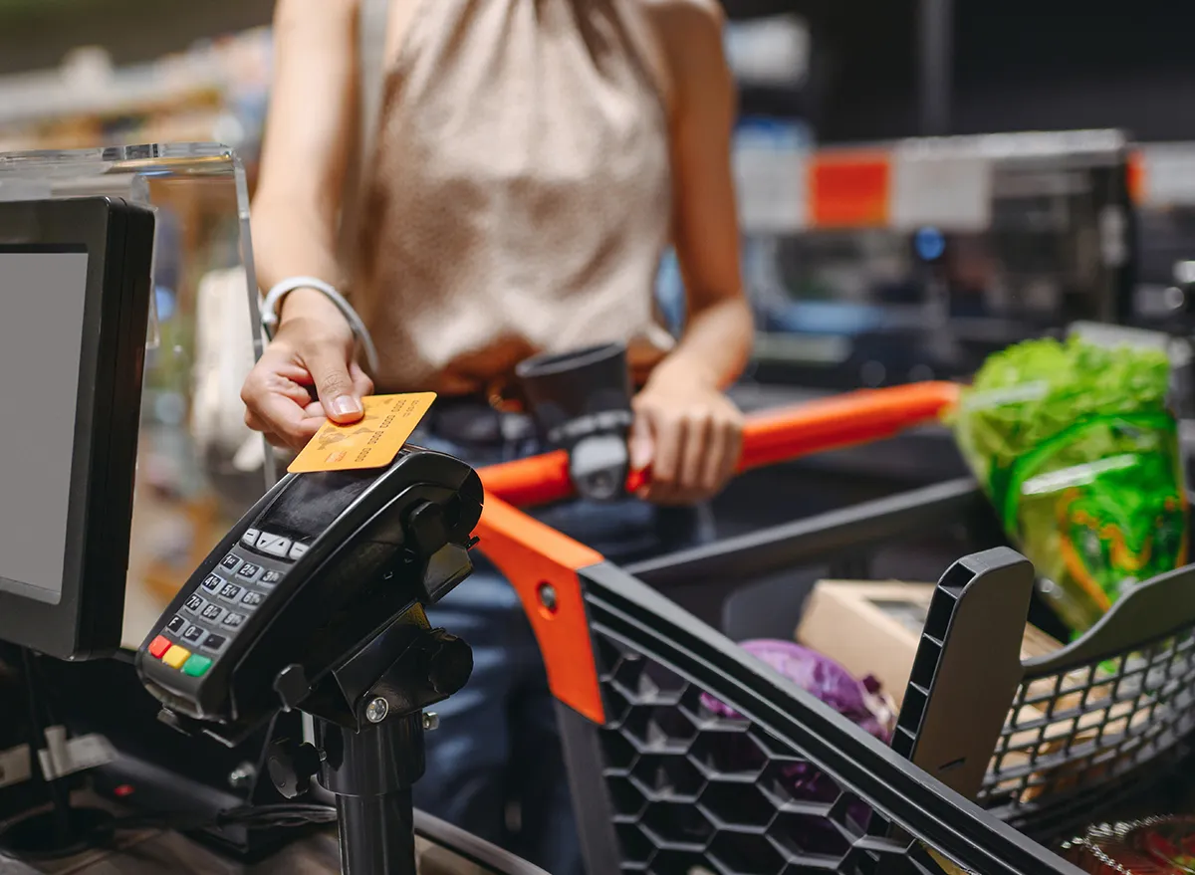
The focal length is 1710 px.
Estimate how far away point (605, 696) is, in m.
1.097
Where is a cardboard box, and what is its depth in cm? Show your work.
Location: (894, 647)
Opposite edges: (808, 599), (1121, 733)
Span in the image = √((1121 − 808)² + (733 − 599)²) = 340 px
Actual span ≈ 25.1 cm
Depth = focal length × actual span ÷ span in the image = 1710 × 25.1 ÷ 340 = 126.2 cm
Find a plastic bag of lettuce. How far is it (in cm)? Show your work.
Location: (1080, 466)
Opposite edges: (1038, 339), (1123, 588)
Span in the image = √((1123 − 1038)² + (588 − 339)²) = 263 px
Actual span ≈ 20.1 cm
Depth = focal length × actual span ÷ span in the image = 1710 × 20.1 ÷ 263 = 130.7 cm
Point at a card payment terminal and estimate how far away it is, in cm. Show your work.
Location: (309, 592)
Opposite edges: (162, 704), (468, 468)
Span in the image = √((468 − 162)² + (704 − 468)²) = 386 px
Actual span ≈ 20.2 cm
Depth = focal length × actual span ÷ span in the image = 1710 × 20.2 ÷ 386 = 89.5 cm
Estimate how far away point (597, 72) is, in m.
1.431
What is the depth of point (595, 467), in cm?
126.7
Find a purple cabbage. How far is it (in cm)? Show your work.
Location: (833, 696)
Opposite edges: (800, 646), (826, 851)
Span in the image = √((826 − 800)² + (851 − 646)²) = 207 px
Actual span ≈ 14.1 cm
Depth = focal length × actual span ÷ span in the image = 1710 × 14.1 ÷ 207 = 116.5 cm
